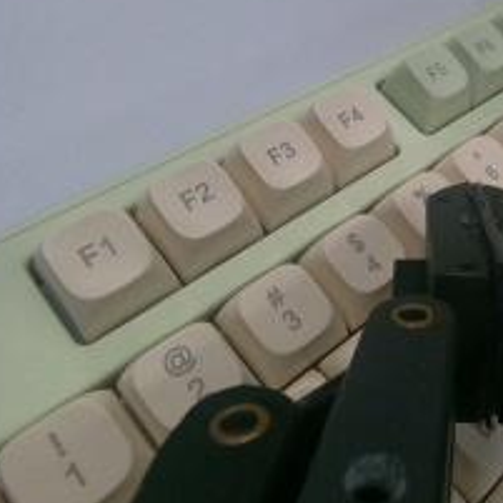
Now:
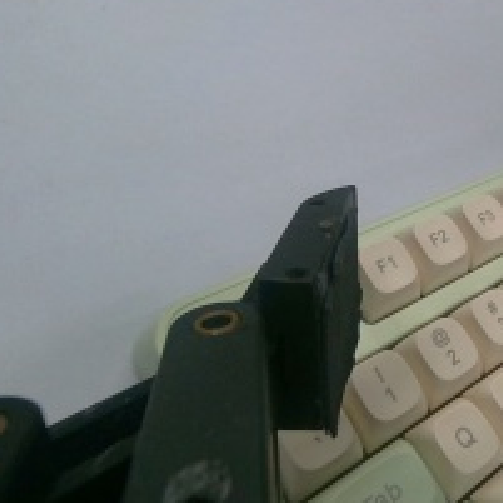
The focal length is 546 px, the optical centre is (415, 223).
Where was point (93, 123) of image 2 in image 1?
out of view
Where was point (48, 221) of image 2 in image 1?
out of view
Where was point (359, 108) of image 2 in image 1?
[171, 4]
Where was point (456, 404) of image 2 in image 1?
hidden
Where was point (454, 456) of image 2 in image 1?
out of view
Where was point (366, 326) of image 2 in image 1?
[80, 348]
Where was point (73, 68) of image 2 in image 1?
out of view
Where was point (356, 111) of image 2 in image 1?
[168, 8]
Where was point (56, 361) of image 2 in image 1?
out of view
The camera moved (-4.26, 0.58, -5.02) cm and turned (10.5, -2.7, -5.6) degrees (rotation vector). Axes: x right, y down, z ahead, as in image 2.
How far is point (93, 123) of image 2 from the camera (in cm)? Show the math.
In image 1: out of view, so can't triangulate
Estimated depth ≈ 20.5 cm
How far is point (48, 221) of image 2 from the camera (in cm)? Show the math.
In image 1: out of view, so can't triangulate
Estimated depth ≈ 17.2 cm
